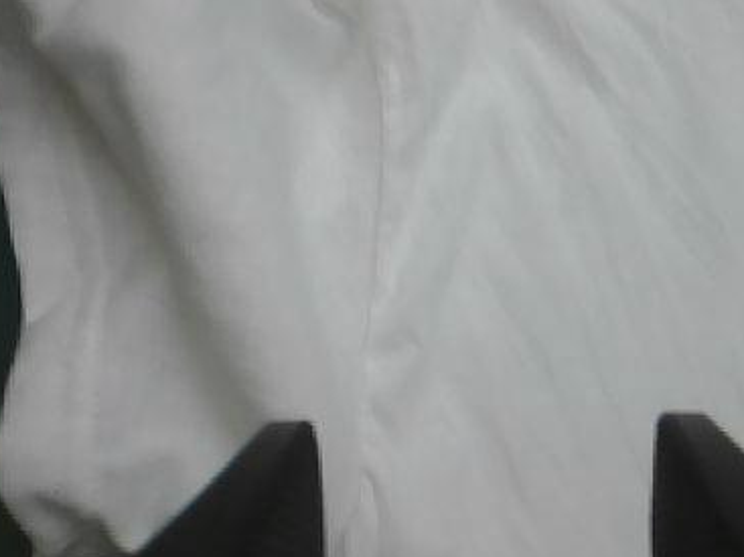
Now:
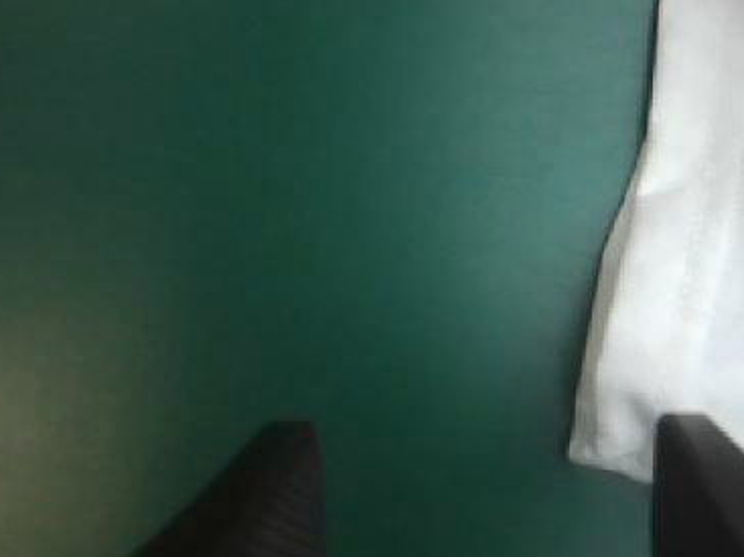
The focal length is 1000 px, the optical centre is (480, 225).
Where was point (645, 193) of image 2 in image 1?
[31, 320]
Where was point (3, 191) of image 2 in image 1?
out of view
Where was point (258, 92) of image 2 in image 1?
out of view
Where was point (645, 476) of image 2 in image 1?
[97, 556]
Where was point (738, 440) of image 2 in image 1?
[145, 493]
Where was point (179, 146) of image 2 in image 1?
out of view
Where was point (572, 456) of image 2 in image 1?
out of view
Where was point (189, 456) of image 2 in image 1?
out of view
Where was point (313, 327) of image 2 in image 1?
out of view
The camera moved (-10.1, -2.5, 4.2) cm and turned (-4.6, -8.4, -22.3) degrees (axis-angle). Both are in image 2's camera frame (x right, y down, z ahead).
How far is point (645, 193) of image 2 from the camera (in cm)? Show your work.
Match in image 1: (31, 320)
Lens distortion: small
Corrected for the turn = (31, 320) rotated by (4.6, 8.4, 22.3) degrees = (206, 97)
Parallax in x = 206 − 645 = -439 px
Pixels from centre = 206 − 480 = -274 px
Depth = (focal length × move right − pixels from centre × move ahead) / parallax = (1000 × (-10.1) − (-274) × 4.2) / (-439) = (-10100 − (-1150.8)) / (-439) = -8949.2 / (-439) = 20.4 cm
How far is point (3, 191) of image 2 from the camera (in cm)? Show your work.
Match in image 1: out of view, so can't triangulate
Estimated depth ≈ 20.2 cm
